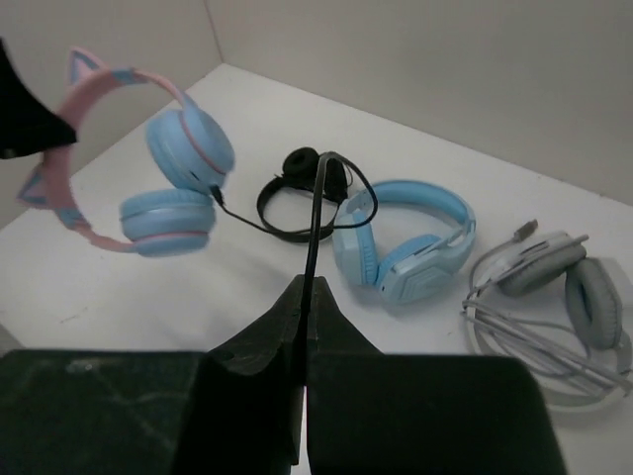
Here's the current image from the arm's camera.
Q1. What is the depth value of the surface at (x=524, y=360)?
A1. 19.3 inches

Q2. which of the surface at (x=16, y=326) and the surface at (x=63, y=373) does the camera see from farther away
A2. the surface at (x=16, y=326)

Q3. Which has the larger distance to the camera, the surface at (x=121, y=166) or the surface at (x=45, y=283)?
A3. the surface at (x=121, y=166)

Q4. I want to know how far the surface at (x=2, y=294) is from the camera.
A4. 23.9 inches

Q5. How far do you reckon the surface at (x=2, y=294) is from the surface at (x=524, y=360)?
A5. 30.5 inches

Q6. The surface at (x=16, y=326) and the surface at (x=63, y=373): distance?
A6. 27.9 inches

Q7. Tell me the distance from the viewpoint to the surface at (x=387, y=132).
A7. 30.0 inches

